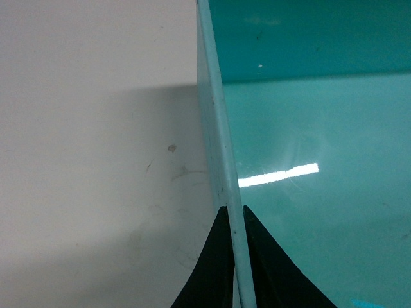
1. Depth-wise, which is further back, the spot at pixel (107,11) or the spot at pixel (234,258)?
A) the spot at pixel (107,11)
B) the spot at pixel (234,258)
A
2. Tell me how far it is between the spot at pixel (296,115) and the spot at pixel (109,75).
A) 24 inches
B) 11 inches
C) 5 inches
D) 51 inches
C
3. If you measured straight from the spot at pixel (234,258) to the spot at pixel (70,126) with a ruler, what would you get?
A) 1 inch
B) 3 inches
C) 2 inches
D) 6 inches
D
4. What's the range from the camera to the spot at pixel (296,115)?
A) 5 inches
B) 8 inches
B
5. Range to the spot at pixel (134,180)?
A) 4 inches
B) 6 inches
B
